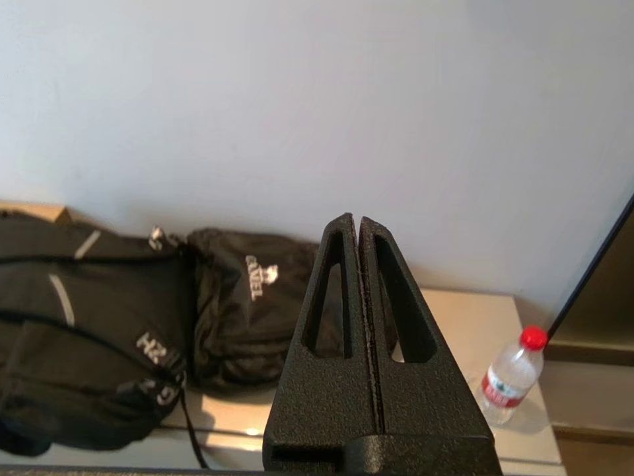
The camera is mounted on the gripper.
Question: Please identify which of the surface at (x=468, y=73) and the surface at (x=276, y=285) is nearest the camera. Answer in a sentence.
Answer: The surface at (x=468, y=73) is nearer the lens.

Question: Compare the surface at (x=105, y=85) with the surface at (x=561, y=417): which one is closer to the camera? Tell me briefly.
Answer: The surface at (x=105, y=85), by the look of it.

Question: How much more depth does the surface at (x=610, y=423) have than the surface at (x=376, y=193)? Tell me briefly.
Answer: About 45.3 cm further away.

